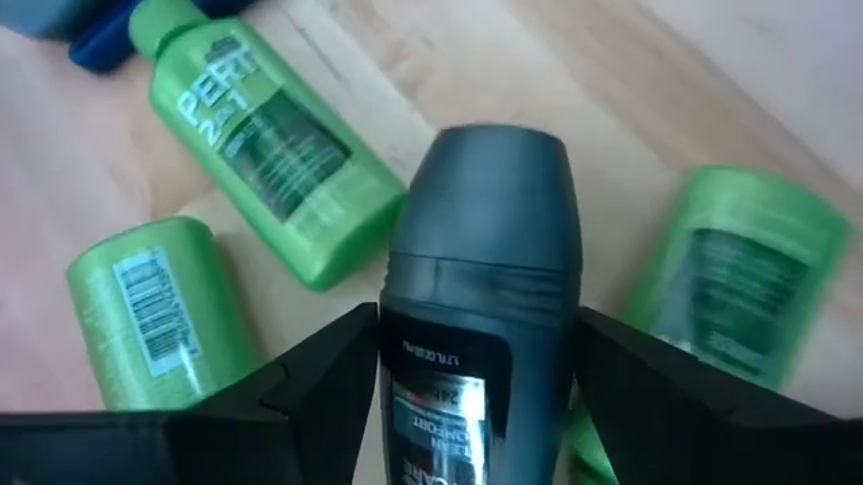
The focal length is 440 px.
gripper tip distance to the grey tube = 29mm
